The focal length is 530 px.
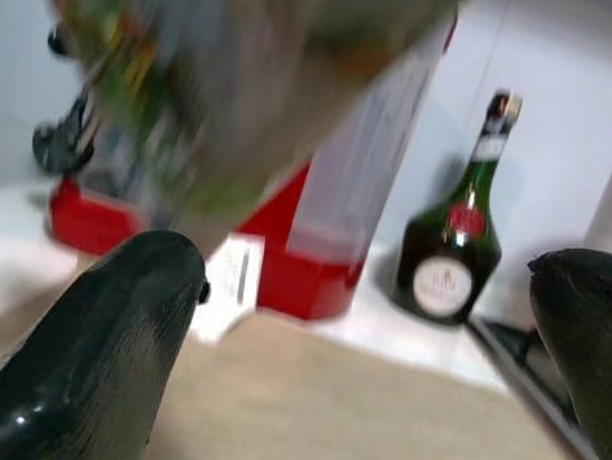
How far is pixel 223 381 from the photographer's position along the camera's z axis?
0.249 meters

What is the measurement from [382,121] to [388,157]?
0.032m

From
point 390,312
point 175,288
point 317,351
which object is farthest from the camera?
point 390,312

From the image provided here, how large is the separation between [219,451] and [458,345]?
29.4 cm

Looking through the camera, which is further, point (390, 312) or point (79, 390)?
point (390, 312)

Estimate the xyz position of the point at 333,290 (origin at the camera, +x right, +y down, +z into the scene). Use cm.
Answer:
(2.1, 4.6, 39.7)

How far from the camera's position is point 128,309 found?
6.9 centimetres

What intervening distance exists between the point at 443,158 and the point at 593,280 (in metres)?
0.504

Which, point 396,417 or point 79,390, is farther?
point 396,417

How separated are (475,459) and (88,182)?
315 millimetres

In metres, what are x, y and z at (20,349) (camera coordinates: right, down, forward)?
(-0.033, 0.014, 0.063)

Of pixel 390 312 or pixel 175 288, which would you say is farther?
pixel 390 312

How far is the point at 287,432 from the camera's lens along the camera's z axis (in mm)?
225

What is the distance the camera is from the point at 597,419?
80 millimetres

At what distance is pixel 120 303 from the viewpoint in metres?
0.069

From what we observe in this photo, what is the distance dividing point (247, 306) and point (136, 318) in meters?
0.283

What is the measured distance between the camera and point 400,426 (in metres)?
0.264

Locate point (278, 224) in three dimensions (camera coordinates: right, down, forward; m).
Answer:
(-0.020, -0.004, 0.378)

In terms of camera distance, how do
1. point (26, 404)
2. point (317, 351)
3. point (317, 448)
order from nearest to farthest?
1. point (26, 404)
2. point (317, 448)
3. point (317, 351)

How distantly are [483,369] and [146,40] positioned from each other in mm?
360

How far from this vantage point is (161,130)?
13.3 centimetres

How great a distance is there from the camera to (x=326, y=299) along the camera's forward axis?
395mm

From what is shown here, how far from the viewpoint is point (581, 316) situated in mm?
82
